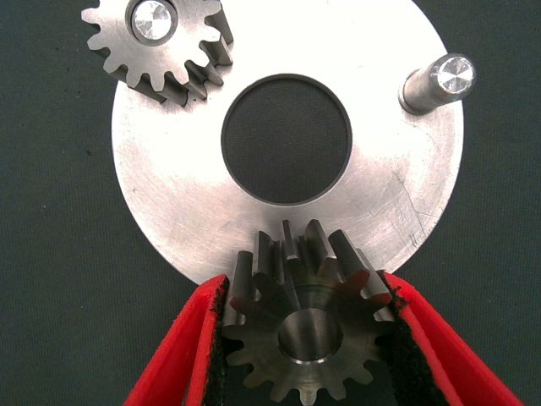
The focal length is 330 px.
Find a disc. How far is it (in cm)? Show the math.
Pixel: (356, 48)
Opposite edges: (114, 147), (462, 126)
Span in pixels = sqrt((462 - 114)^2 + (147 - 126)^2) = 349 px
Physical span ≈ 13.9 cm
Distance from the camera = focal length * physical span / span in pixels = 330 * 13.9 / 349 = 13.1 cm
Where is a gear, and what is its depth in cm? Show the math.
Pixel: (313, 320)
Opposite edges: (228, 293), (386, 334)
Span in pixels = sqrt((386 - 228)^2 + (334 - 293)^2) = 163 px
Physical span ≈ 3.9 cm
Distance from the camera = focal length * physical span / span in pixels = 330 * 3.9 / 163 = 7.9 cm
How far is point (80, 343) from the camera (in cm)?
14.5
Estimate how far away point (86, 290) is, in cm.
14.2
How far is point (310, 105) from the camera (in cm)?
13.1
